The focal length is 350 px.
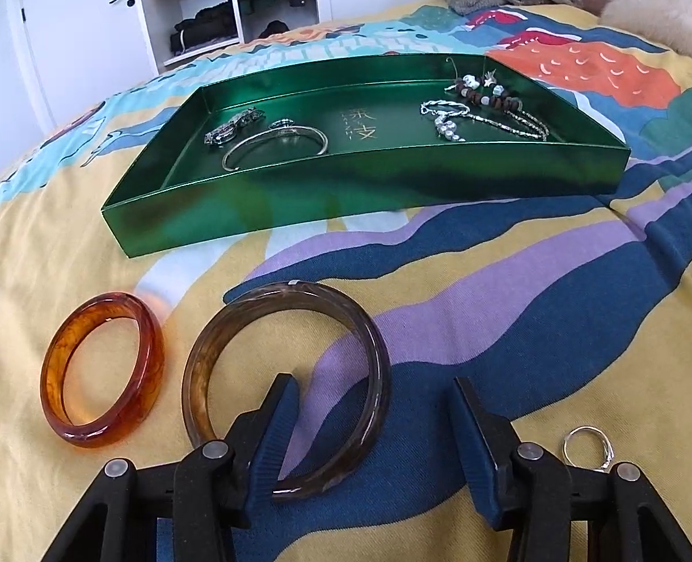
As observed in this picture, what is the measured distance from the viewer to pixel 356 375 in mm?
107

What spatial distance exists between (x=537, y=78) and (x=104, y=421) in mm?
422

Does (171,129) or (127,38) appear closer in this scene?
(171,129)

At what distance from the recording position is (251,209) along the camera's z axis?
0.518 ft

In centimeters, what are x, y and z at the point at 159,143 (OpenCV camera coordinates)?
(-13.4, -9.7, 21.0)

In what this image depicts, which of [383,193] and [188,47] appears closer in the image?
[383,193]

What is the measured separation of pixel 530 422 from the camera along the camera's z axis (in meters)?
0.092

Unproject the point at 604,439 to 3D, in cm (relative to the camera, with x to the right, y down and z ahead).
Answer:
(8.4, 5.2, 8.3)

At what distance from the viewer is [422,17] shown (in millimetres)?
664

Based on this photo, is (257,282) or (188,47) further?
(188,47)

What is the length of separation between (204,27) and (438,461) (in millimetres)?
1673

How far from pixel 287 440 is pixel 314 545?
0.032 meters

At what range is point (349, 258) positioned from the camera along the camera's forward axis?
14.6 cm

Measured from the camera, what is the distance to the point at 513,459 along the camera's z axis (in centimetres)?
6.7

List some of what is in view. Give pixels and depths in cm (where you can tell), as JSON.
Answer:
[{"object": "amber bangle", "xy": [152, 345]}, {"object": "small silver ring", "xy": [587, 447]}, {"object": "brown bangle", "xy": [378, 359]}, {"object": "green tray", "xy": [365, 183], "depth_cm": 15.6}]

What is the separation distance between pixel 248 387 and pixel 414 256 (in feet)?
0.275

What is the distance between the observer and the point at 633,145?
0.609 feet

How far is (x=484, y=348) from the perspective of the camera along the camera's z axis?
111 mm
